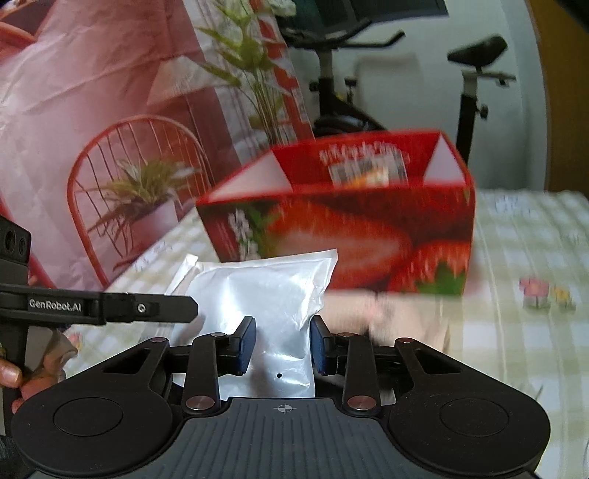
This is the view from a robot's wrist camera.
How far off is pixel (354,212) from whoever took this picture (inches)? Roughly is fine. Answer in a sentence.
In camera coordinates, pixel (354,212) has a depth of 9 inches.
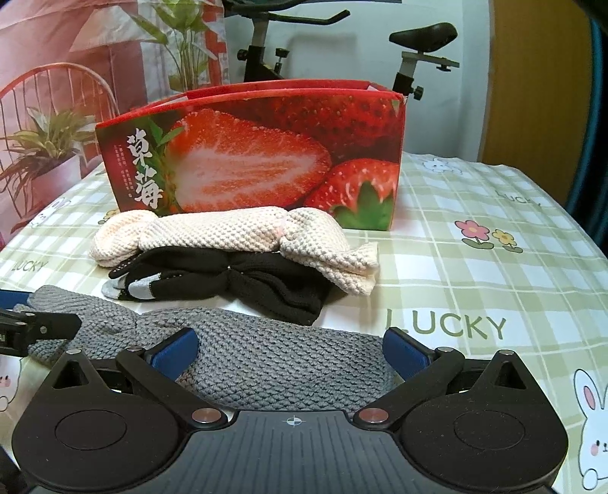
How far off is pixel (235,90) from whoever took this picture (inches)? Roughly is fine. Answer in a sentence.
In camera coordinates, pixel (235,90) has a depth of 15 inches.
